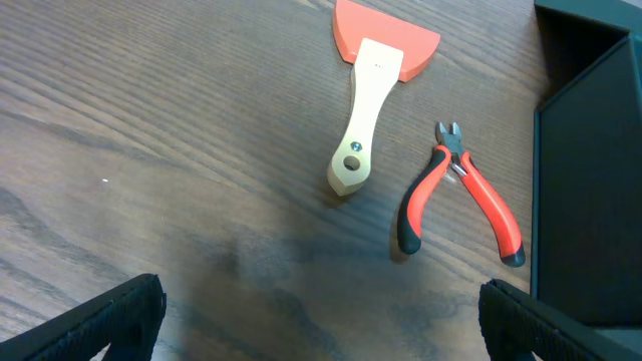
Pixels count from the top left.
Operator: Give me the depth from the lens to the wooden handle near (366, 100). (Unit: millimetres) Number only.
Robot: 221
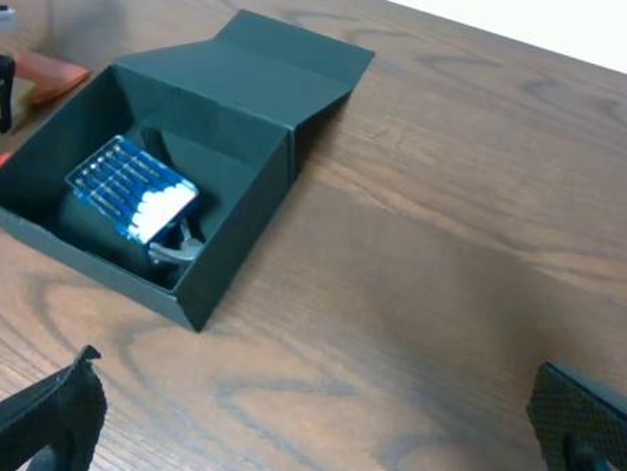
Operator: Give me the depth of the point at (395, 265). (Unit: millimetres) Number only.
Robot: 424
